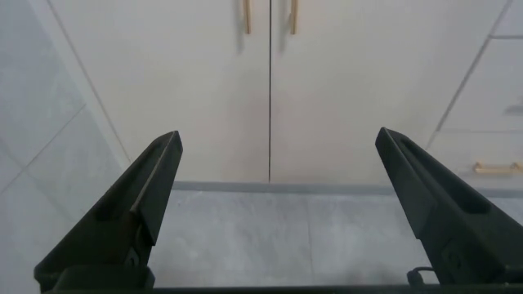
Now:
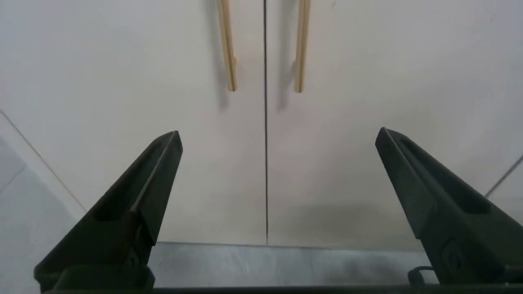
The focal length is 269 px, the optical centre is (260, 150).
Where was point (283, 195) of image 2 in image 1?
[282, 128]
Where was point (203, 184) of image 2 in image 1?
[223, 117]
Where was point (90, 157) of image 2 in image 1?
[141, 91]
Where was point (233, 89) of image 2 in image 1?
[248, 31]
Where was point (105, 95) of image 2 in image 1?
[161, 38]
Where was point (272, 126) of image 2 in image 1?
[275, 64]
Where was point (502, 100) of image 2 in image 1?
[432, 43]
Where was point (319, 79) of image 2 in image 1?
[307, 26]
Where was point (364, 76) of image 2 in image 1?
[336, 24]
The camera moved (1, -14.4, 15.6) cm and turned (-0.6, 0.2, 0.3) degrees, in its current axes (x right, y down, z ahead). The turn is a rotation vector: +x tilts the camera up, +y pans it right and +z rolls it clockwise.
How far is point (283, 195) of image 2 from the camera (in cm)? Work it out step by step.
Match in image 1: (282, 128)
Lens distortion: small
Without the rotation = (282, 128) rotated by (0.6, -0.2, -0.3) degrees = (281, 125)
Shift in y = 125 - 195 = -70 px
Pixels from centre = 125 - 150 = -25 px
Depth = (focal length × move down - pixels from centre × move ahead) / shift = (269 × (-14.4) - (-25) × 15.6) / (-70) = (-3873.6 - (-390)) / (-70) = -3483.6 / (-70) = 49.8 cm
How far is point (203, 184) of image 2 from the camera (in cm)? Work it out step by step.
Match in image 1: (223, 117)
Lens distortion: small
Without the rotation = (223, 117) rotated by (0.6, -0.2, -0.3) degrees = (222, 114)
Shift in y = 114 - 184 = -70 px
Pixels from centre = 114 - 150 = -36 px
Depth = (focal length × move down - pixels from centre × move ahead) / shift = (269 × (-14.4) - (-36) × 15.6) / (-70) = (-3873.6 - (-561.6)) / (-70) = -3312 / (-70) = 47.3 cm
